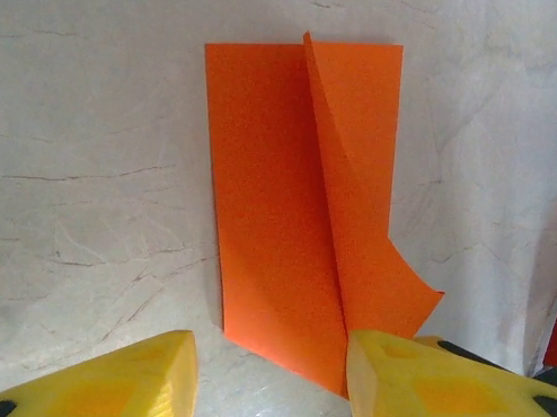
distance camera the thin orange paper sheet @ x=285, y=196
The depth is 0.159 metres.

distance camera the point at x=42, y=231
The depth is 0.108 metres.

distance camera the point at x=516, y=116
The depth is 0.293 metres.

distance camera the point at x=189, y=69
The depth is 0.125 metres.

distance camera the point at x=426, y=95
The depth is 0.212 metres.

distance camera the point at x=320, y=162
The depth is 0.164 metres.

